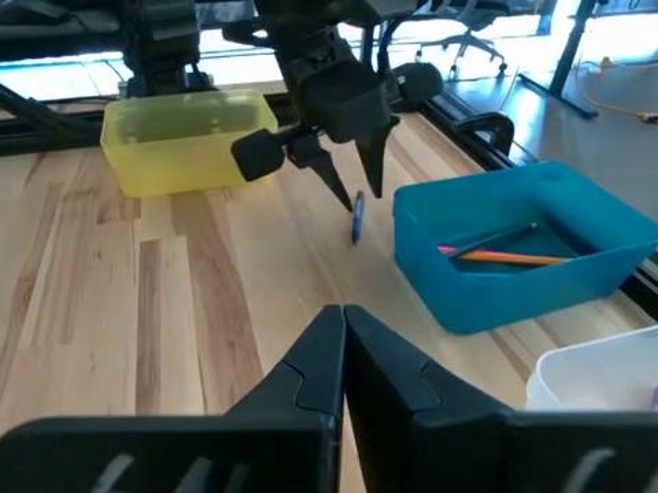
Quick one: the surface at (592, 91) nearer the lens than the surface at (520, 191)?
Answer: No
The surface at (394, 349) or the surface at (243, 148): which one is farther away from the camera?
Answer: Looks like the surface at (243, 148).
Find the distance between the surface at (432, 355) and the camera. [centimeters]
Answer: About 33.5 cm.
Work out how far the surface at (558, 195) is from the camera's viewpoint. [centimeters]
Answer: Roughly 44.4 cm from the viewpoint.
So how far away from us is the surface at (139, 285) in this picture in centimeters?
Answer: I'd estimate 37.4 cm.
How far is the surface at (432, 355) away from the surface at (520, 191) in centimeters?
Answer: Best guess: 20.5 cm.
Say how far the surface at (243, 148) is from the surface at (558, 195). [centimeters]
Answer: About 30.6 cm, straight-line.
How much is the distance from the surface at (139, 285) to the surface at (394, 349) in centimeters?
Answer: Looks like 34.2 cm.
